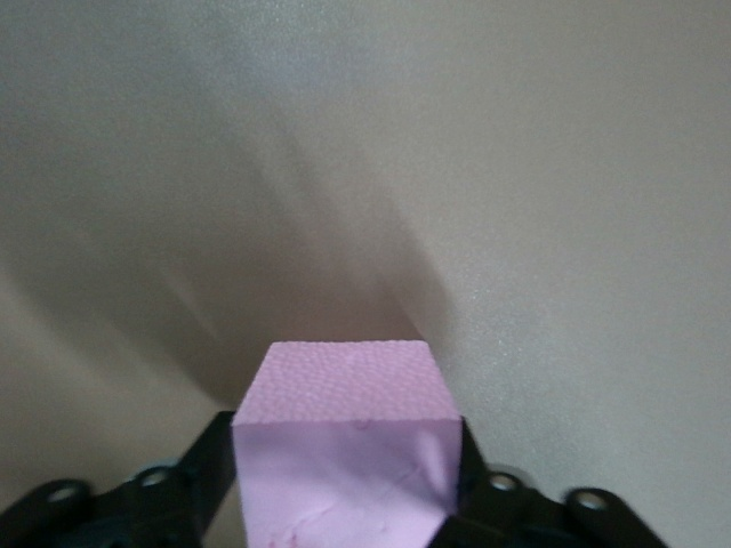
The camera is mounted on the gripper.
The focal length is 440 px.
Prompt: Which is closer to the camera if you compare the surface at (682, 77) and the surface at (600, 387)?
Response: the surface at (682, 77)

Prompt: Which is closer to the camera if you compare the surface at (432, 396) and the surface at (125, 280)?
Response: the surface at (432, 396)

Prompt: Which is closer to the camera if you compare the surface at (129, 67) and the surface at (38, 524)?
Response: the surface at (38, 524)

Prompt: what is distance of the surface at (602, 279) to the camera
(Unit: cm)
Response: 16.7 cm

